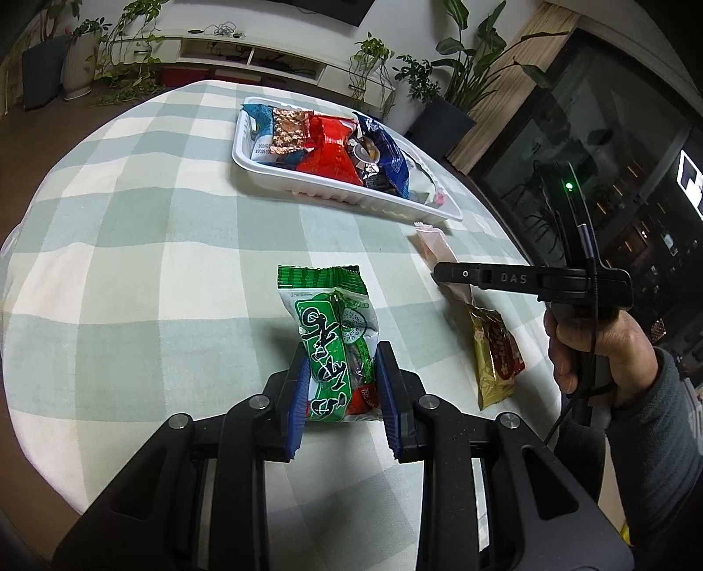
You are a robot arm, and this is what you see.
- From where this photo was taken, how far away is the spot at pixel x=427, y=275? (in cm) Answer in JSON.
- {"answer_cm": 24.8}
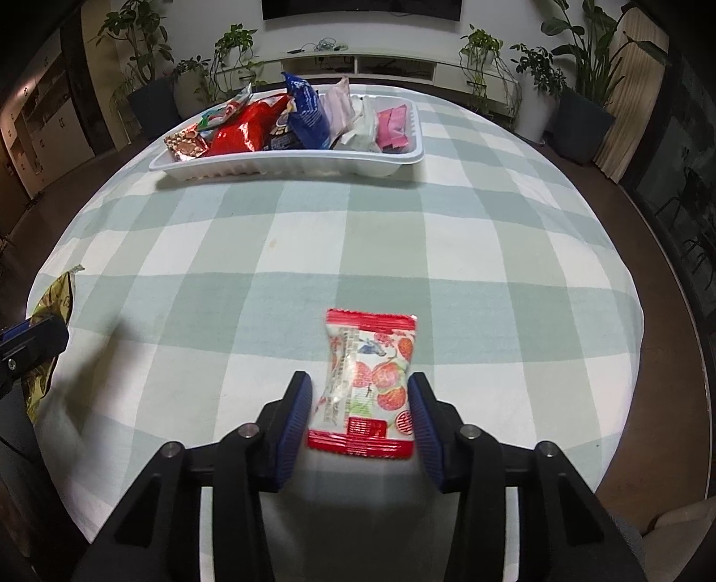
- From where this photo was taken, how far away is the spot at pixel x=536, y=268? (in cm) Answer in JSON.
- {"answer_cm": 16.0}
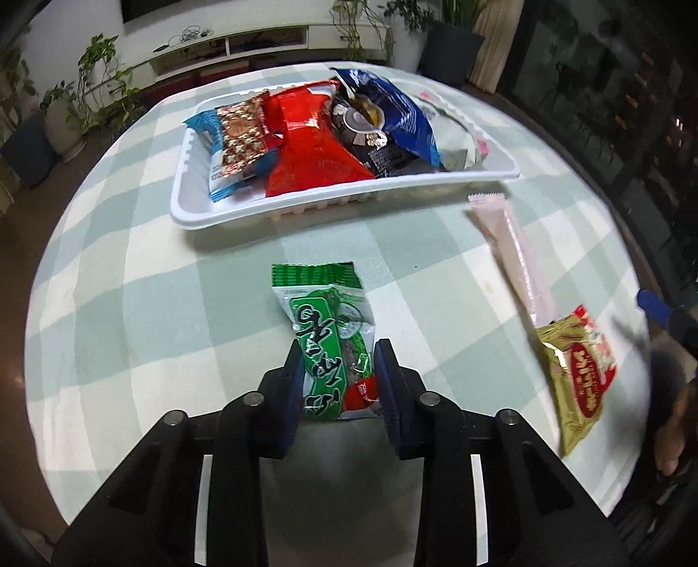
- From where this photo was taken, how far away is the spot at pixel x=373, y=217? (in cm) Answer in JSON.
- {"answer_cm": 16.8}
